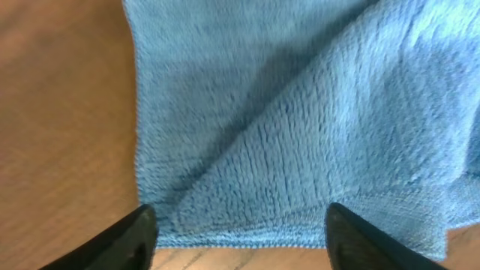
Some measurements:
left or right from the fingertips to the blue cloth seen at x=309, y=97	right
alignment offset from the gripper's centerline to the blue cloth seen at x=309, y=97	3.4 cm right, 3.9 cm up
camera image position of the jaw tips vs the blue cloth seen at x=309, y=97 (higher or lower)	lower
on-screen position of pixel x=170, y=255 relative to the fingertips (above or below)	below
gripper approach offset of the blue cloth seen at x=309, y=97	4.1 cm
